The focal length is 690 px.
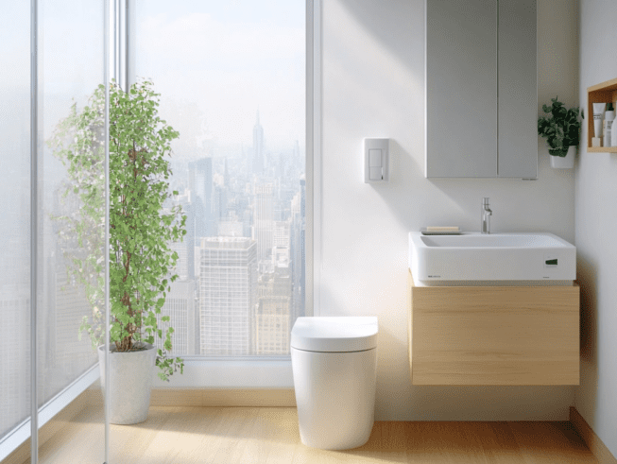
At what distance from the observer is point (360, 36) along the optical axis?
345 centimetres

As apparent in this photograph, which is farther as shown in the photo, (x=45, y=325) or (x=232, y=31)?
(x=232, y=31)

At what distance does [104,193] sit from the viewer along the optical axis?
2.75 meters

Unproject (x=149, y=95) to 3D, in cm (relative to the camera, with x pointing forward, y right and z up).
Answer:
(339, -77, 66)

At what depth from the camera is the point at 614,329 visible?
9.17 feet

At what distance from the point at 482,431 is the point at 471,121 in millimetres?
1499

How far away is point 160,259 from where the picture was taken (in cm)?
338

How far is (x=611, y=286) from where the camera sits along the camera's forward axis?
2831mm

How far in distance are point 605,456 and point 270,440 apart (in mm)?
1437

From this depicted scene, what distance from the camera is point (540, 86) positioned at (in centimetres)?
338

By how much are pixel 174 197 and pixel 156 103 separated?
1.92 feet

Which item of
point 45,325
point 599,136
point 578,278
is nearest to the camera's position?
point 45,325

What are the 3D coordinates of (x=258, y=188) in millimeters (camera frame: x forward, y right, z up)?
(3723, -268, 233)

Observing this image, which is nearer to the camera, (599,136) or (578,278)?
(599,136)

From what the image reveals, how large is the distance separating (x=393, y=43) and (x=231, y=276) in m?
1.48

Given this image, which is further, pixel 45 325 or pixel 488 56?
pixel 488 56

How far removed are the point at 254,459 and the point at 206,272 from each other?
1137mm

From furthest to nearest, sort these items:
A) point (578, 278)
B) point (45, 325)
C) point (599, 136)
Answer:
1. point (578, 278)
2. point (599, 136)
3. point (45, 325)

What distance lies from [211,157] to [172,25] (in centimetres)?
73

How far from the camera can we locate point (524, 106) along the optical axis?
11.1ft

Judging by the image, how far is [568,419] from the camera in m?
3.43

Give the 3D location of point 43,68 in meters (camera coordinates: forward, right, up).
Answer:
(2.14, -0.81, 0.50)

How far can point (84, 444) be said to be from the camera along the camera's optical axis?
2.50 m
